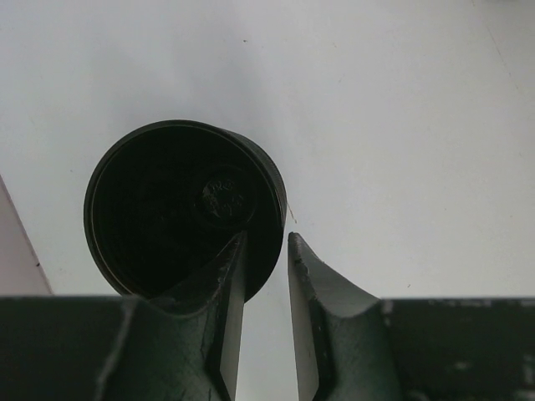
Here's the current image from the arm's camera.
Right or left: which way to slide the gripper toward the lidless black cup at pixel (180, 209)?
Left.

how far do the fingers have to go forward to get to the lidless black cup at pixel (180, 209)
4.9 centimetres.

